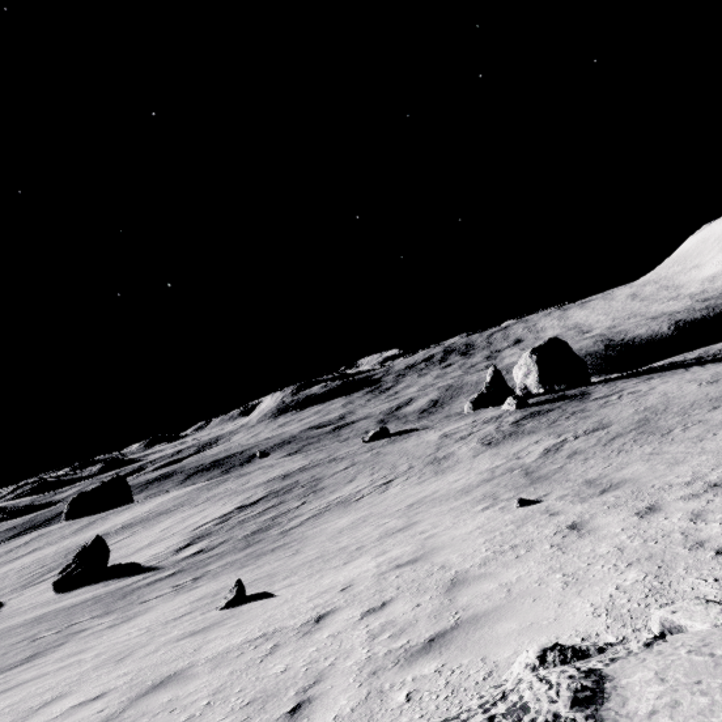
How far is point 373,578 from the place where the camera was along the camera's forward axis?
7878 millimetres

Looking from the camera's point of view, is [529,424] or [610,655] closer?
[610,655]

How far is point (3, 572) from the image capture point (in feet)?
152

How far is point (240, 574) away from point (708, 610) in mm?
13437

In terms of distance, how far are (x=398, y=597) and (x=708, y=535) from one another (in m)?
3.89

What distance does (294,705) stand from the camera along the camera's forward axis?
153 inches

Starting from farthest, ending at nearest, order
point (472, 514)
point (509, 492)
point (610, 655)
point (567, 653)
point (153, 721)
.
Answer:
point (509, 492) → point (472, 514) → point (153, 721) → point (567, 653) → point (610, 655)

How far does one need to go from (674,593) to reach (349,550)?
382 inches

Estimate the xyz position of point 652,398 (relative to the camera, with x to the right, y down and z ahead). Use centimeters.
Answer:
(1513, 198, 2176)

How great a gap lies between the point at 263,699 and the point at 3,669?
35.7ft

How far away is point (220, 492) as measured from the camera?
43.5 meters

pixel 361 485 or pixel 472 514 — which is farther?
pixel 361 485

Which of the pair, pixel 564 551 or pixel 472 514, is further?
pixel 472 514

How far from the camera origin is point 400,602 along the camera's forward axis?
5.91 metres

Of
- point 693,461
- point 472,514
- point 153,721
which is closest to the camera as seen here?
point 153,721

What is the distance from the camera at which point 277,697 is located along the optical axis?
165 inches

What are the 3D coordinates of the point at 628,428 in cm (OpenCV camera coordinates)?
(1018, 260, 1600)

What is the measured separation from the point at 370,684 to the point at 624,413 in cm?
2010

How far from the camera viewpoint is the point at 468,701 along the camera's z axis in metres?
2.96

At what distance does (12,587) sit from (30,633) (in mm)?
26264

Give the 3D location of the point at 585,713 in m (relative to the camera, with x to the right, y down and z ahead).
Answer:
(1.03, 1.62, 1.99)

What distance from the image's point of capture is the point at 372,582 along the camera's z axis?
761 cm

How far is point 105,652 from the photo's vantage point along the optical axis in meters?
8.92
